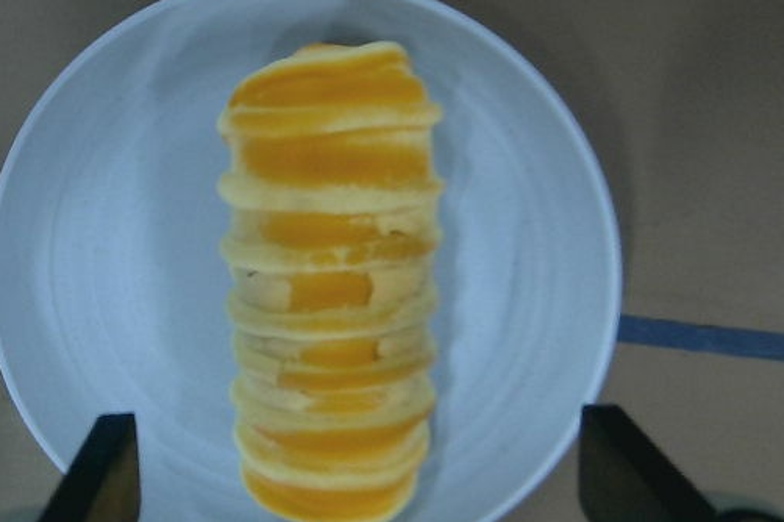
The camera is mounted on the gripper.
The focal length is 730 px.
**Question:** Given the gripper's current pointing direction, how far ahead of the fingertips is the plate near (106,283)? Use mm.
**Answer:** 92

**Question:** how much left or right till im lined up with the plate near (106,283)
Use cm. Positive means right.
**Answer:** -8

